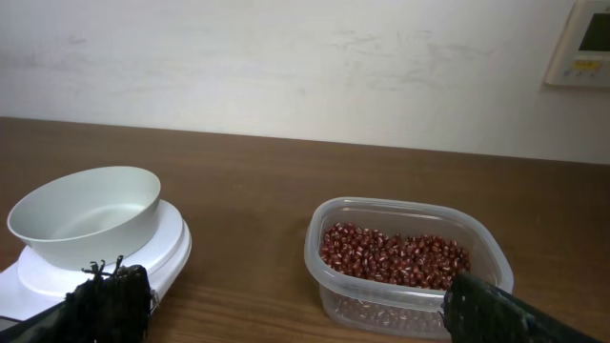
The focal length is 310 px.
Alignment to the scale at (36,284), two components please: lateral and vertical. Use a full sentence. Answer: To center the scale at (36,284) on the tool axis, the gripper moves 22.8 centimeters left and 12.6 centimeters down.
